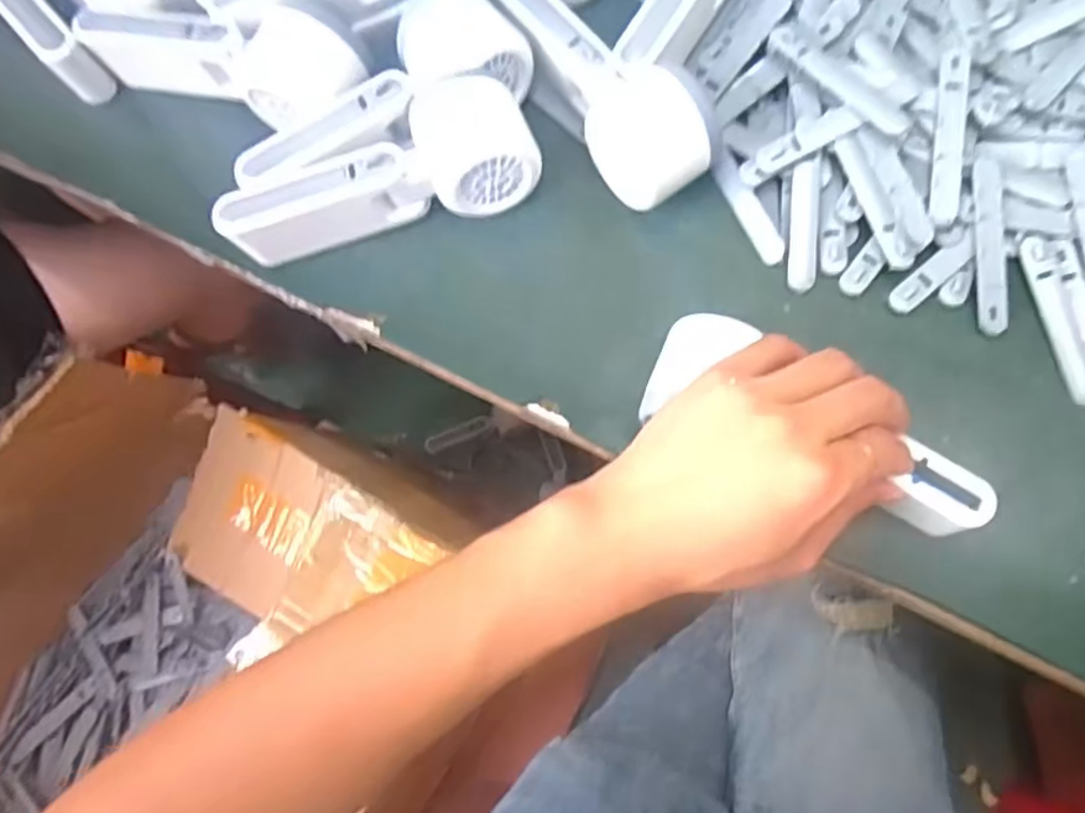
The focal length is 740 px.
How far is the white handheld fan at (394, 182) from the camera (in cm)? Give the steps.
Opposite edges: (210, 217), (536, 140)
True span ≈ 18.1 cm
Span in pixels = √((536 - 210)² + (217 - 140)²) = 335 px
Distance from the camera = focal length · true span / span in pixels = 740 · 18.1 / 335 = 40.0 cm
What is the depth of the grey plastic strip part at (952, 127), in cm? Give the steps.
Opposite edges: (955, 45), (942, 229)
True span ≈ 10.0 cm
Span in pixels = √((955 - 942)² + (229 - 45)²) = 184 px
Distance from the camera = focal length · true span / span in pixels = 740 · 10.0 / 184 = 40.2 cm
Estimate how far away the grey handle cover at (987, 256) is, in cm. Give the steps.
Opposite edges: (986, 153), (993, 336)
True span ≈ 9.9 cm
Span in pixels = √((993 - 986)² + (336 - 153)²) = 183 px
Distance from the camera = focal length · true span / span in pixels = 740 · 9.9 / 183 = 40.0 cm
